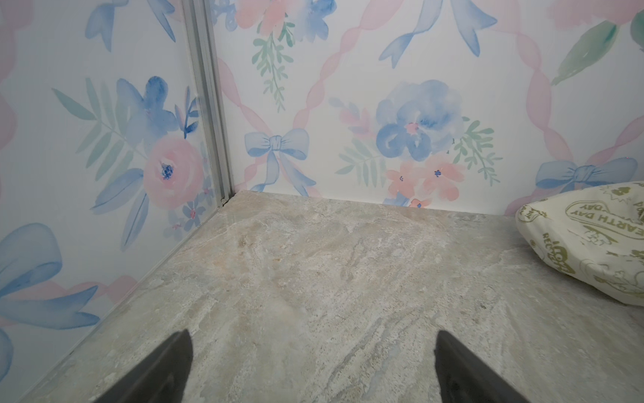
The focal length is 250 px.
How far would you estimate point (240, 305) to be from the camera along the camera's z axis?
0.29 meters

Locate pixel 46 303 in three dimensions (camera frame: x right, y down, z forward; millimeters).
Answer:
(-294, 101, 253)

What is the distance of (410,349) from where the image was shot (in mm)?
251

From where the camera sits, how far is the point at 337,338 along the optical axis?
0.26 m

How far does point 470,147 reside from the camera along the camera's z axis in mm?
473

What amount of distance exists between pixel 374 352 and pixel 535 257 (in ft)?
0.98

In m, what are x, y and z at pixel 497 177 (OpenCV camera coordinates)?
(0.329, -0.042, 0.488)

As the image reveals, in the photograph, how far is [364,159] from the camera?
0.51 meters

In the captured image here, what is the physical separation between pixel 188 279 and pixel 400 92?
43.9 cm

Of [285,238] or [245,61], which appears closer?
[285,238]

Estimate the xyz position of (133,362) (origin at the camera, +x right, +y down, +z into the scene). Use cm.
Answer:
(-17.7, 14.1, 22.6)

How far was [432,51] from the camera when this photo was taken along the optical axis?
0.42 m

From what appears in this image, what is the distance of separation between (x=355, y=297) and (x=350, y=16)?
0.41 metres

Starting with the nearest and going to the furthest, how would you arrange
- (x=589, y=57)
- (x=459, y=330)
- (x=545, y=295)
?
(x=459, y=330) → (x=545, y=295) → (x=589, y=57)

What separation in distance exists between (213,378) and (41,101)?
302mm

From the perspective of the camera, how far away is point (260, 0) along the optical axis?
0.42 metres

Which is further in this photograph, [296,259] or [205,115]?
[205,115]

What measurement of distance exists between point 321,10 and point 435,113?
0.847 ft

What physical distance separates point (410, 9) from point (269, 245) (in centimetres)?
41.4

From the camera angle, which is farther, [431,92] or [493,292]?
[431,92]

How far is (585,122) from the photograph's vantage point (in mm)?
433

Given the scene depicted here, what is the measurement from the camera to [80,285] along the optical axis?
28.6cm

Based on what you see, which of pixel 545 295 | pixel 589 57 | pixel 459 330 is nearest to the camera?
pixel 459 330
